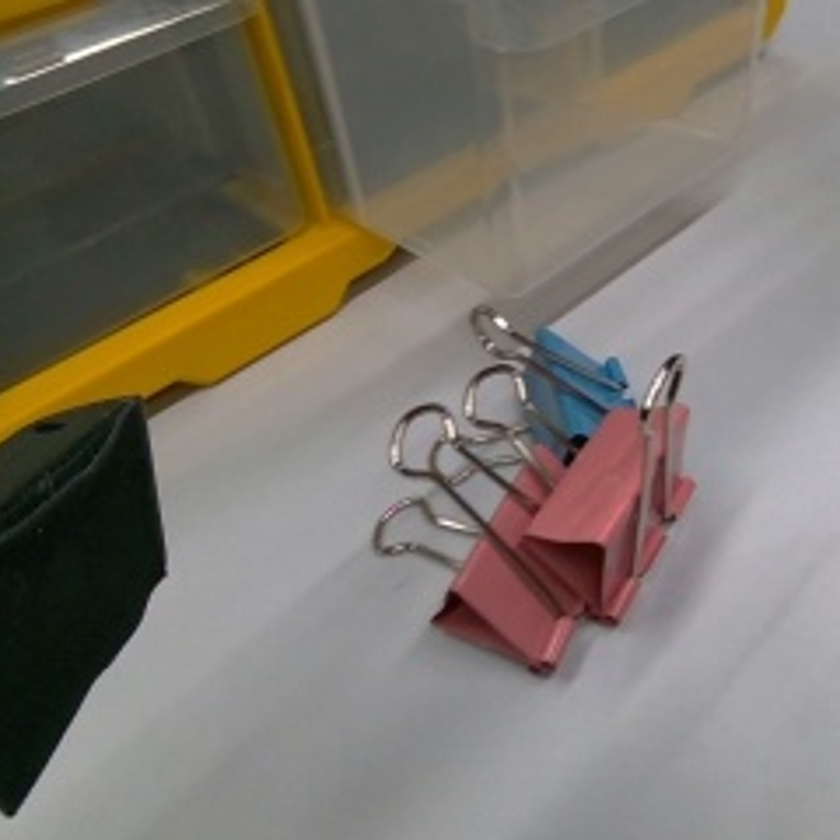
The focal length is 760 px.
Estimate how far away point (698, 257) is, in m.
0.253
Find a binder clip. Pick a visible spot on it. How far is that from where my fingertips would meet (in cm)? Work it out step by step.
Where the fingertips would meet: pixel (547, 433), depth ≈ 11.2 cm
Binder clip: pixel (596, 533), depth ≈ 14.4 cm
Forward = object depth − fingertip depth = 14.4 − 11.2 = 3.2 cm
Right of the fingertips ≈ 1.2 cm
Down from the fingertips ≈ 1.9 cm
Total distance = √(forward² + right² + down²) = √(3.2² + 1.2² + 1.9²) = 3.9 cm
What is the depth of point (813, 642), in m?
0.150
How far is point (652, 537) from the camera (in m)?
0.167
